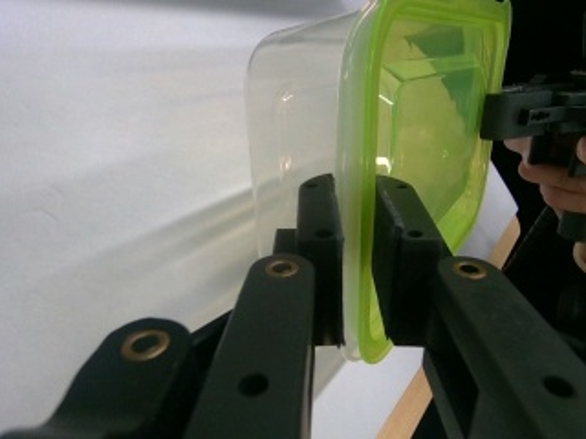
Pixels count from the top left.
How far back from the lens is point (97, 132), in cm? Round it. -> 18 cm
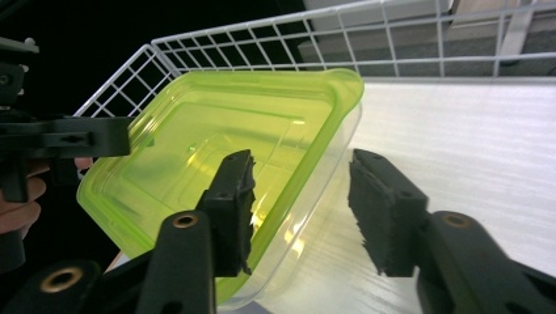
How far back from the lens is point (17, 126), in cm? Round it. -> 18 cm
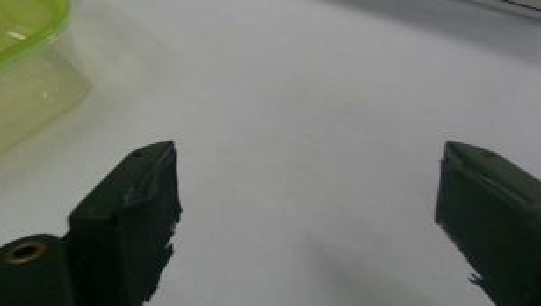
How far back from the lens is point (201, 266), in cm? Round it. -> 15 cm
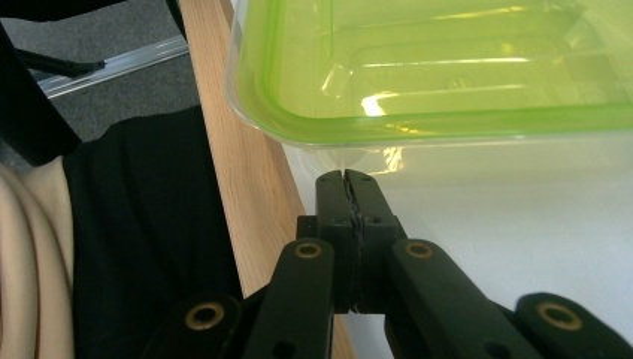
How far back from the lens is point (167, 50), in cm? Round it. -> 105 cm
